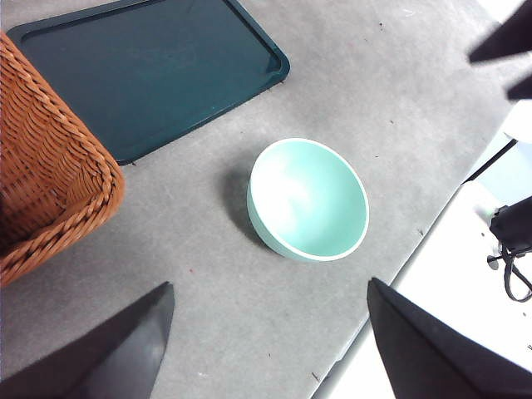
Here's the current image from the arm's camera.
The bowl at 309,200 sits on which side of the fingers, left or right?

right

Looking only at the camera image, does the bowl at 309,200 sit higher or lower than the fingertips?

higher

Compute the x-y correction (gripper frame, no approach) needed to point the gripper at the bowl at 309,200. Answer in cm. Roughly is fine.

4 centimeters to the right and 7 centimeters down

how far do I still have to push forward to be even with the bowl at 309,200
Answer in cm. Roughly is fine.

approximately 27 centimeters

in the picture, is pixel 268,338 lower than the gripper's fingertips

yes

